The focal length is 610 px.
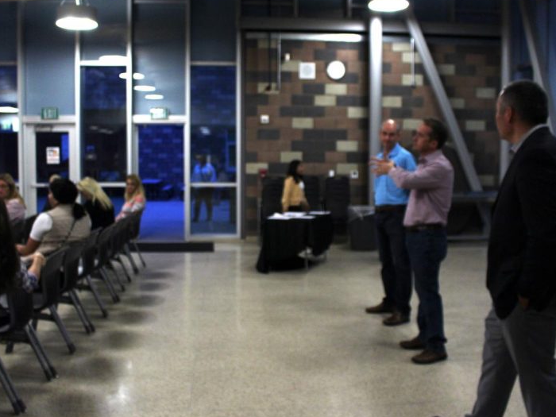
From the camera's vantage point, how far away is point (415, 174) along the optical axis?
3.98 metres

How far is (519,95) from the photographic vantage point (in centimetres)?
242

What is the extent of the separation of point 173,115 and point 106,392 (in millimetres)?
7635

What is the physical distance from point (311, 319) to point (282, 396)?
1.84 m

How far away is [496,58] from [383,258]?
24.3ft

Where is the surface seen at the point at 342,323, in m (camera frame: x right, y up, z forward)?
(0.55, -0.98, 5.21)

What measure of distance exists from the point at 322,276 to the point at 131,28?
592cm

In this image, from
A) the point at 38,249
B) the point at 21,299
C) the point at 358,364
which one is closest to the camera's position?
the point at 21,299

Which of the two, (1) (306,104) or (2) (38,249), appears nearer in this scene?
(2) (38,249)

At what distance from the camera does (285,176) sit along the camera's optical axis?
10.6m

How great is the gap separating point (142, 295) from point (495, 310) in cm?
456

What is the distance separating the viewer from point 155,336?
4.81 m

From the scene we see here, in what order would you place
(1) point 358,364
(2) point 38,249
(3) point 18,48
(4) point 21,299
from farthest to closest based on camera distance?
(3) point 18,48
(2) point 38,249
(1) point 358,364
(4) point 21,299

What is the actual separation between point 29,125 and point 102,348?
7.32 m

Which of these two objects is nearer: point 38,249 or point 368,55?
point 38,249

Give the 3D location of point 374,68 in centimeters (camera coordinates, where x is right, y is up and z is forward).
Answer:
(166, 241, 1048)

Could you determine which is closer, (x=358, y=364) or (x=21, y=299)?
(x=21, y=299)

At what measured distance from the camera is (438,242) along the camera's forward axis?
400 centimetres

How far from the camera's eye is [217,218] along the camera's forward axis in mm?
10967

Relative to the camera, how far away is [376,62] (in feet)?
34.4

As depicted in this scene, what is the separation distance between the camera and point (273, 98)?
1063 cm

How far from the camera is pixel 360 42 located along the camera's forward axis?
10826mm

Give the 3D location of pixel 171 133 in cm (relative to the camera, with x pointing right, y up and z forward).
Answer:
(-190, 133, 1079)
